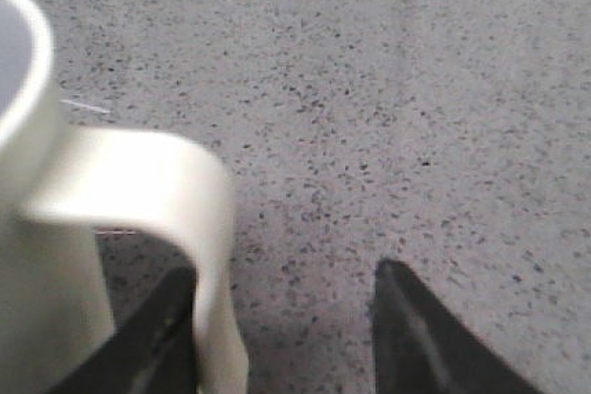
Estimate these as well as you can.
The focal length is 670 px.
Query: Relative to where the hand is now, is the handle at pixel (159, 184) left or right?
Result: left
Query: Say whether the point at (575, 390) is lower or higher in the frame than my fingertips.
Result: lower
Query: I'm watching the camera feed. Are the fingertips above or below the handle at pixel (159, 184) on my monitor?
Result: below
